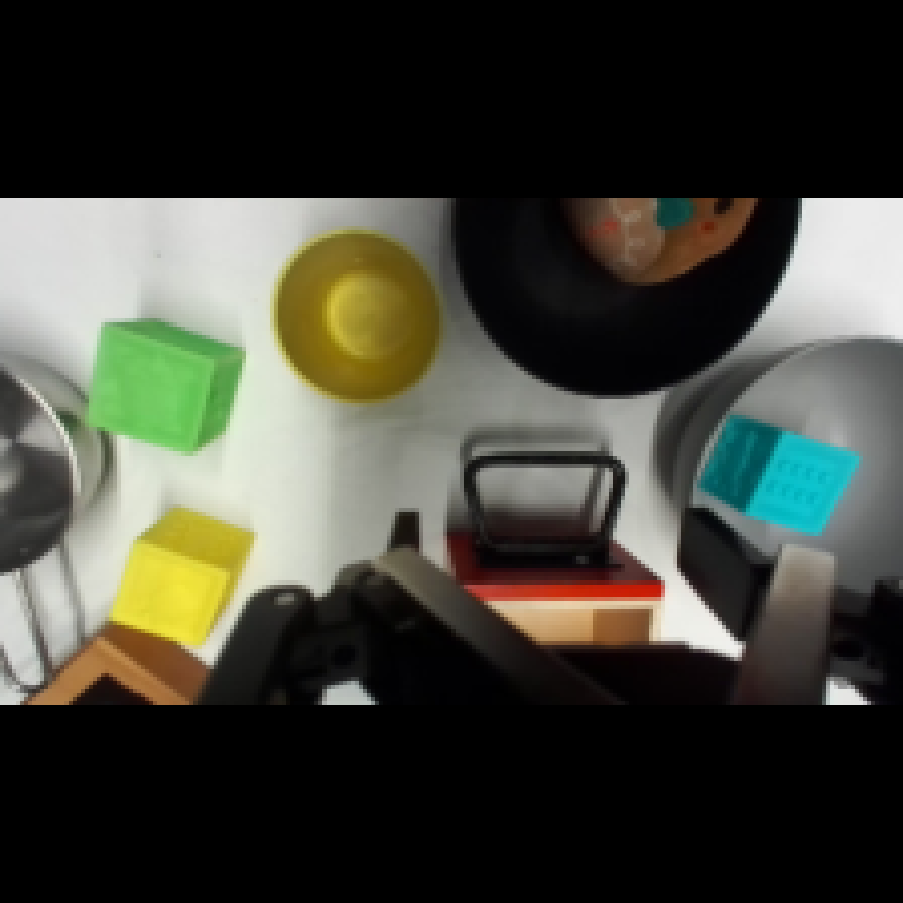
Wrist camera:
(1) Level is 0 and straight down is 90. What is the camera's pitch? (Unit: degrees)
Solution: 75 degrees
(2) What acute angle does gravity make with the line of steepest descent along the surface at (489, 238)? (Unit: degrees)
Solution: 38 degrees
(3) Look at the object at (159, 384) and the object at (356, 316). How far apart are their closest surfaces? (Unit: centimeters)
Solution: 4 centimetres
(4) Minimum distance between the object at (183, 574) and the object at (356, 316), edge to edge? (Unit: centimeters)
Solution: 13 centimetres
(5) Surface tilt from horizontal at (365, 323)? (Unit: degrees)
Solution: 3 degrees
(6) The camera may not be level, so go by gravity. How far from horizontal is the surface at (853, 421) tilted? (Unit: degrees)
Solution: 22 degrees
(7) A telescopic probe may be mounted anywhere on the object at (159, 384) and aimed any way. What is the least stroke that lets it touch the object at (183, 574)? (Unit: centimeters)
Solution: 5 centimetres
